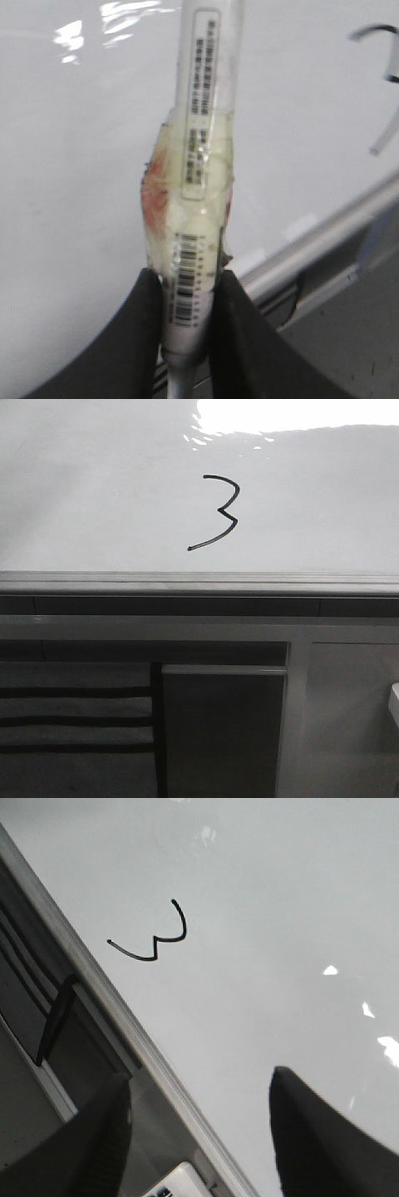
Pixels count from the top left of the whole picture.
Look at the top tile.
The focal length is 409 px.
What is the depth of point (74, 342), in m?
0.235
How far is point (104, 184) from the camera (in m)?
0.215
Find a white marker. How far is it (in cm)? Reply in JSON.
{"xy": [200, 165], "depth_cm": 9.7}
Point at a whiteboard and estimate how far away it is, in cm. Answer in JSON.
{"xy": [21, 165], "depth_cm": 19.8}
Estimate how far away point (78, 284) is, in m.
0.226
